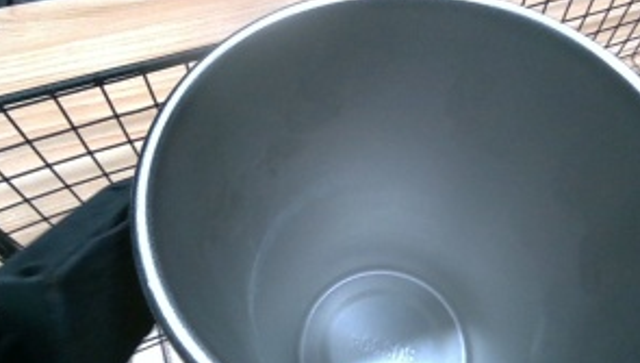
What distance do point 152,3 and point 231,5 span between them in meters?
0.05

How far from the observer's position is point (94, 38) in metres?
0.26

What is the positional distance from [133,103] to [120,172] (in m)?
0.04

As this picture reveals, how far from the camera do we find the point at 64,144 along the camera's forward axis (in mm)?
222

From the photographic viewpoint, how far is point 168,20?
271 millimetres

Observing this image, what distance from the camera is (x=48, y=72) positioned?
248 millimetres

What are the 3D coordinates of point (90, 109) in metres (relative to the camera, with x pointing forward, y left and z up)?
(0.234, 0.112, 0.035)

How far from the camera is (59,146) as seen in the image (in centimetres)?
22.1

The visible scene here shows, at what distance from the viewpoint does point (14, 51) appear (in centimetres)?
25.8

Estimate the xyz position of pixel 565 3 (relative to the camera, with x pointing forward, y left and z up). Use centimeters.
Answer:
(27.7, -15.1, 11.0)

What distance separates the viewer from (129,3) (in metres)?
0.28

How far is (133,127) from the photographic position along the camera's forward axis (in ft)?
0.74

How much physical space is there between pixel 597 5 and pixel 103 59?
0.29 meters

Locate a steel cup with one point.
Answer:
(428, 218)
